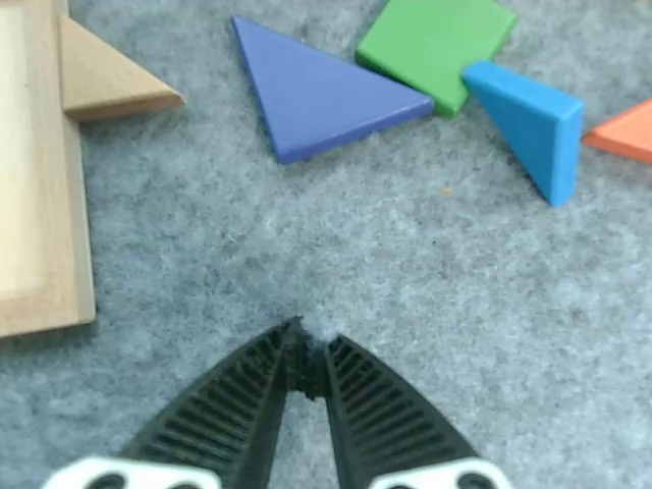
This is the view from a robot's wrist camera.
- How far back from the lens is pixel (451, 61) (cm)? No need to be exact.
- 13 cm
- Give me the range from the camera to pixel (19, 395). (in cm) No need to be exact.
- 13 cm
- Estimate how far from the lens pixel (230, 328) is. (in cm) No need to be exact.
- 13 cm
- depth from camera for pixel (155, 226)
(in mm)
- 140 mm
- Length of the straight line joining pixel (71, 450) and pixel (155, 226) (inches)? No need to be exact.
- 3 in
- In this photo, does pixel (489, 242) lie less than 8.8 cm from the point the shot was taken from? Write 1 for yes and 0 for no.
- 0
